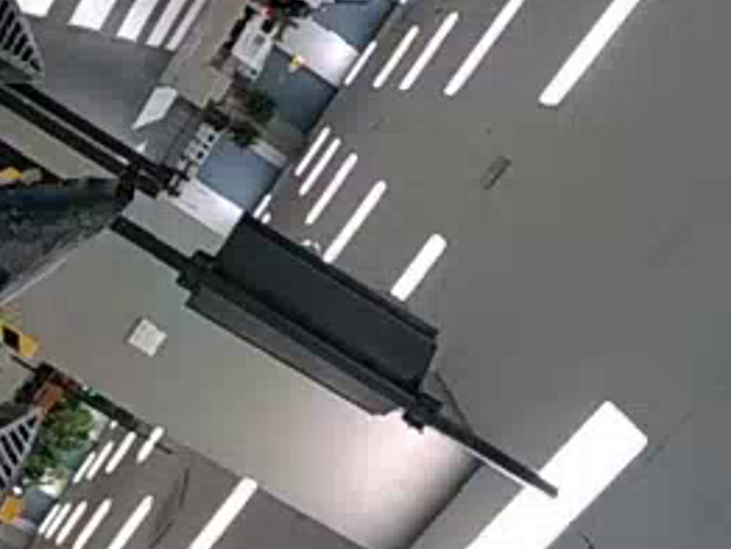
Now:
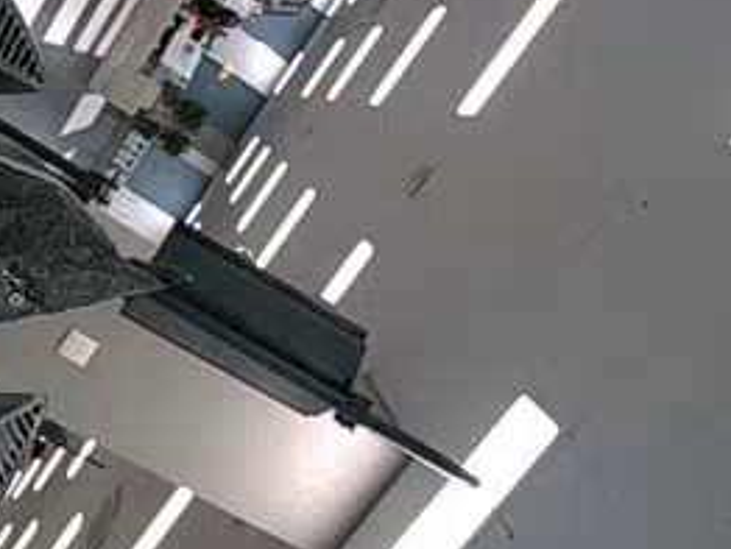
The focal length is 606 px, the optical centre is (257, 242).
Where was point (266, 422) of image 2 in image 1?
[332, 418]
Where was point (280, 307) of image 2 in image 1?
[346, 302]
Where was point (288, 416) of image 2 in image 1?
[354, 414]
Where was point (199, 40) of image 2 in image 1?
[269, 31]
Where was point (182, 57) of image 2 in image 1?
[252, 49]
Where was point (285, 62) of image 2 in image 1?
[357, 52]
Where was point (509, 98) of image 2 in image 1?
[596, 85]
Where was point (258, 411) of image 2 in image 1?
[323, 407]
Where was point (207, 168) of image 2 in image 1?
[277, 160]
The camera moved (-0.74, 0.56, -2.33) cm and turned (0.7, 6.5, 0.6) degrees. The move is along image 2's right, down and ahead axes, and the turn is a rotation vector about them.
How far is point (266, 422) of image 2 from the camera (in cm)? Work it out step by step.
Match in image 1: (332, 418)
Lens distortion: small
With the camera's turn undone = (332, 418) rotated by (-0.7, -6.5, -0.6) degrees = (265, 424)
Disparity in y = 424 - 422 = 2 px, too small to triangulate
Estimated depth ≈ 258.5 cm
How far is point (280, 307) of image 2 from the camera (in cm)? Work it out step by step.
Match in image 1: (346, 302)
Lens distortion: small
With the camera's turn undone = (346, 302) rotated by (-0.7, -6.5, -0.6) degrees = (277, 308)
Disparity in x = 277 - 280 = -3 px, too small to triangulate
Estimated depth ≈ 178.8 cm
